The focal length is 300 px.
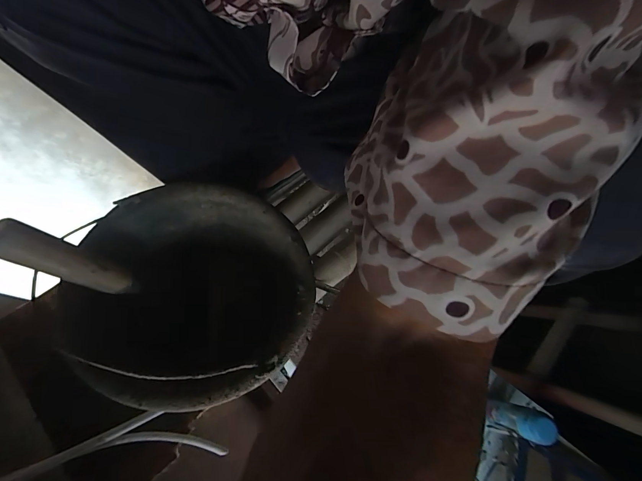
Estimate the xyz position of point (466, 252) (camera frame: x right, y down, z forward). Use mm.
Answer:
(47, 4, 98)

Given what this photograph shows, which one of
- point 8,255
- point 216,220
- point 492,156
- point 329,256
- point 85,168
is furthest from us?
point 85,168

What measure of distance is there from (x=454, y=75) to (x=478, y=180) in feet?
0.140

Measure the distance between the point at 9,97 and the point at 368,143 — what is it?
143.9 cm

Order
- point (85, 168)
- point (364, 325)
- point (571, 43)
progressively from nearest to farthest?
point (571, 43), point (364, 325), point (85, 168)

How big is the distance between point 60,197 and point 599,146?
1792 mm

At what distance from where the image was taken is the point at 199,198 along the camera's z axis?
37.7cm

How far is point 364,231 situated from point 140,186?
5.880ft

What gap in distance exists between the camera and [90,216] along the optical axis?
149.2 centimetres

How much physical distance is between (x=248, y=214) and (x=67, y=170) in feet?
4.626

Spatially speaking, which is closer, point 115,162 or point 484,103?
point 484,103

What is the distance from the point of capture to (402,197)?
11.1 centimetres

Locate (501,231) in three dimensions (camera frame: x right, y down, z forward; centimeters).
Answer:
(5.7, -0.3, 9.5)

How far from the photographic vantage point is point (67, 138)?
3.881 feet

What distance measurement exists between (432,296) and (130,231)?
15.01 inches

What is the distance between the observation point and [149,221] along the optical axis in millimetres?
377

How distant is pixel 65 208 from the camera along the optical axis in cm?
139.1

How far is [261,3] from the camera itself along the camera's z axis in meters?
0.171

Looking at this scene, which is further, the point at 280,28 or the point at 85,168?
the point at 85,168

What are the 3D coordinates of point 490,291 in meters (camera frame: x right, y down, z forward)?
(0.058, 0.017, 0.102)

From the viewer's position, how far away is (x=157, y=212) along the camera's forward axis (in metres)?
0.374

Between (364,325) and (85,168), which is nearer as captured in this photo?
(364,325)

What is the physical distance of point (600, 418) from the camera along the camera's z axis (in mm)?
939
